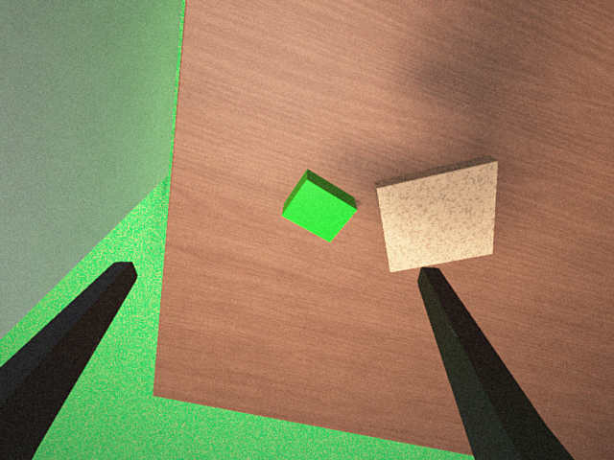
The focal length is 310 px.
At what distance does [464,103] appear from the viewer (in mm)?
322

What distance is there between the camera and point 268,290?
0.471 m

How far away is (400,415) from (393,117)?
608 millimetres

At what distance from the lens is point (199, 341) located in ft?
1.772

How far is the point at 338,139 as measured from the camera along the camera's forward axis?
13.59 inches

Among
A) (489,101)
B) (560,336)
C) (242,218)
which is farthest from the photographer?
(560,336)

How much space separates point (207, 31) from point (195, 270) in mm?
301

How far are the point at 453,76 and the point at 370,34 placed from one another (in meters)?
0.092

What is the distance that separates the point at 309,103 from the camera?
326mm

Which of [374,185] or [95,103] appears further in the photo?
[95,103]

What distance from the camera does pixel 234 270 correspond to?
1.481ft

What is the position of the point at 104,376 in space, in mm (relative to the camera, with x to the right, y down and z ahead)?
(-1441, 1039, 2226)

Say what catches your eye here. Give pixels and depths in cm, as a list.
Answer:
- box [438,214]: 37.0 cm
- block [318,206]: 35.5 cm

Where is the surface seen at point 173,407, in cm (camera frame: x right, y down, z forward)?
(-103.9, 138.2, 243.3)

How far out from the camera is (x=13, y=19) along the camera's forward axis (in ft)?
1.592

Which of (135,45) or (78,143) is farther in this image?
(135,45)

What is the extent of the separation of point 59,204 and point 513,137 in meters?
0.872

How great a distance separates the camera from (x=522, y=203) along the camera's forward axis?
0.382 m
